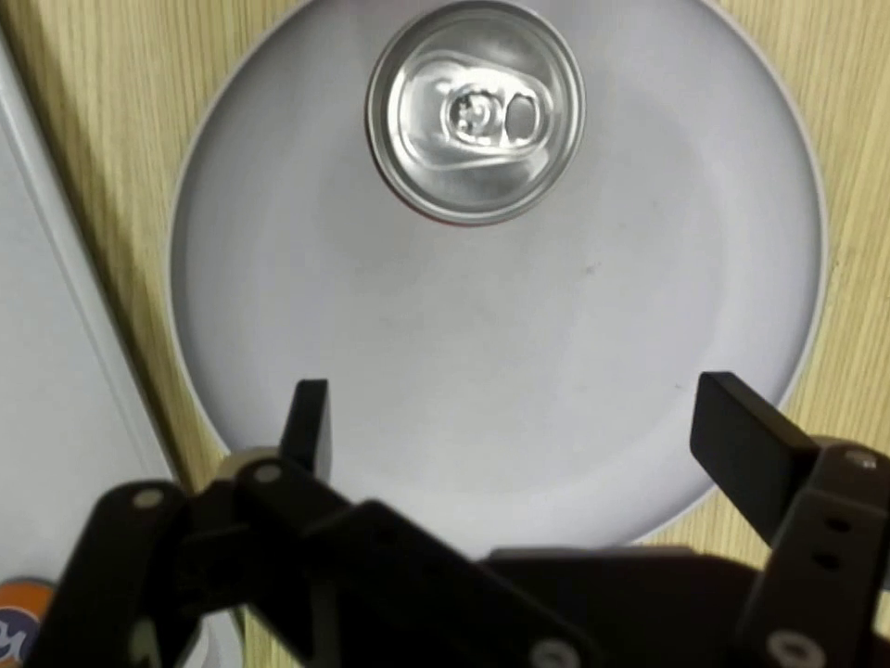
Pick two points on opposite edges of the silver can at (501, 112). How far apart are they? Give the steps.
Actual size ≈ 5.5 cm
Edge pixels: (366, 112), (583, 112)
Size in the image = 583 - 366 = 217 px
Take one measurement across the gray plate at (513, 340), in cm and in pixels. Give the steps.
Actual size ≈ 26.5 cm
Edge pixels: (169, 276), (823, 276)
Size in the image = 823 - 169 = 654 px
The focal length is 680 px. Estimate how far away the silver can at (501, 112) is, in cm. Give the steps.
Depth = focal length * actual size / size in the image = 680 * 5.5 / 217 = 17.2 cm
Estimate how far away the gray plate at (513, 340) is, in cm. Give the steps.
Depth = focal length * actual size / size in the image = 680 * 26.5 / 654 = 27.6 cm
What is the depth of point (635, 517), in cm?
31.0
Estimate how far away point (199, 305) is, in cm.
28.8
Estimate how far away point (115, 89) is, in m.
0.271
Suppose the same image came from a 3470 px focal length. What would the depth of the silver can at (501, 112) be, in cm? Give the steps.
Depth = focal length * actual size / size in the image = 3470 * 5.5 / 217 = 87.9 cm
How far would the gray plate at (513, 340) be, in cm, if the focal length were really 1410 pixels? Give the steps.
Depth = focal length * actual size / size in the image = 1410 * 26.5 / 654 = 57.1 cm
